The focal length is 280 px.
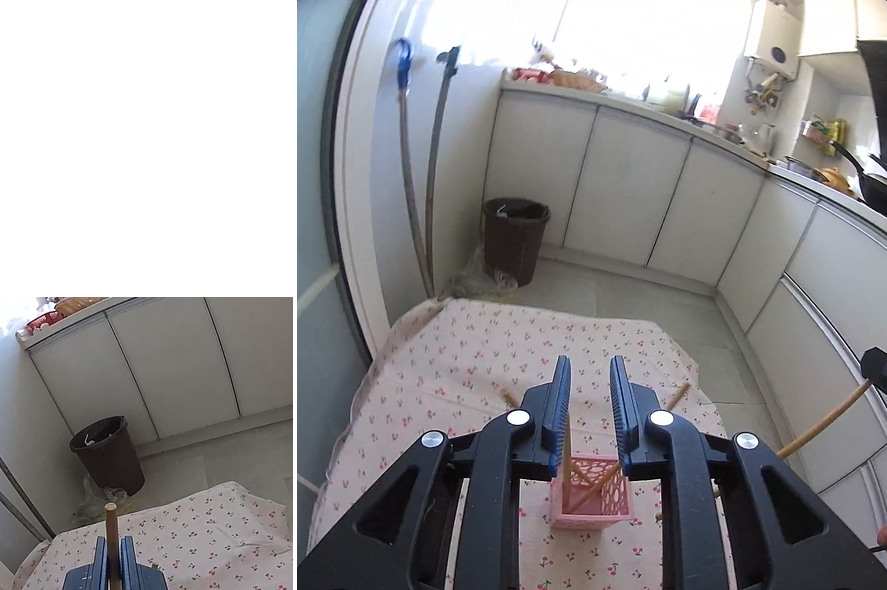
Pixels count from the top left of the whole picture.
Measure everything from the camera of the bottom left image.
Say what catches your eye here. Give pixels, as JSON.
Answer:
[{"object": "wooden chopstick", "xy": [114, 586]}]

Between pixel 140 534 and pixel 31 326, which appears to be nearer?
pixel 140 534

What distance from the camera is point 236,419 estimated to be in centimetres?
126.4

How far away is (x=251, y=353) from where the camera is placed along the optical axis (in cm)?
109.6

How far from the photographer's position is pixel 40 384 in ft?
3.970

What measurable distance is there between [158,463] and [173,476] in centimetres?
15.6

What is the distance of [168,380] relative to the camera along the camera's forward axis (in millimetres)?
1198

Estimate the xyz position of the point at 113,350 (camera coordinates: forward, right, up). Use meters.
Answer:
(1.148, -0.133, 0.403)

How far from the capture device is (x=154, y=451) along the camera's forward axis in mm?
1387

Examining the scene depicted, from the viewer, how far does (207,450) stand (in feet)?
4.233

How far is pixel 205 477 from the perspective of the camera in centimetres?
112.4

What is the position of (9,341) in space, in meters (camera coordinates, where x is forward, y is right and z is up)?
(1.051, -0.579, 0.464)

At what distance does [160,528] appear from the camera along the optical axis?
22.79 inches

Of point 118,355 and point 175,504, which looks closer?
point 175,504

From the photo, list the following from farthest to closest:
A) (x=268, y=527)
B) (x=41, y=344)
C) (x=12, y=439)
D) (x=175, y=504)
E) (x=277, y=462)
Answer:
(x=41, y=344) > (x=277, y=462) > (x=12, y=439) > (x=175, y=504) > (x=268, y=527)

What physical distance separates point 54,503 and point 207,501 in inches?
27.14

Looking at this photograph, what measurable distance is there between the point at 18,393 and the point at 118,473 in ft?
1.737

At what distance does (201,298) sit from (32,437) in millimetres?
890
